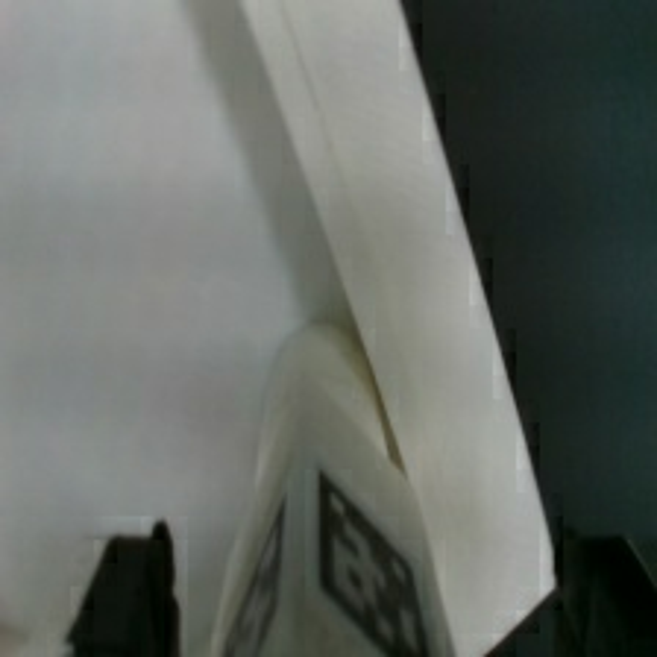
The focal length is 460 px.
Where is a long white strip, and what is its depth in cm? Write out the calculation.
Location: (344, 77)
Endpoints: (360, 328), (479, 288)
Size in the image = sqrt((479 - 360)**2 + (328 - 288)**2) = 126 px
Real size ~ 2.7 cm
Distance from the camera = focal length * real size / size in the image = 460 * 2.7 / 126 = 9.9 cm
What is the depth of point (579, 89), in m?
0.125
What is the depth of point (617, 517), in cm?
14.8
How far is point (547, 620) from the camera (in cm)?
15.4
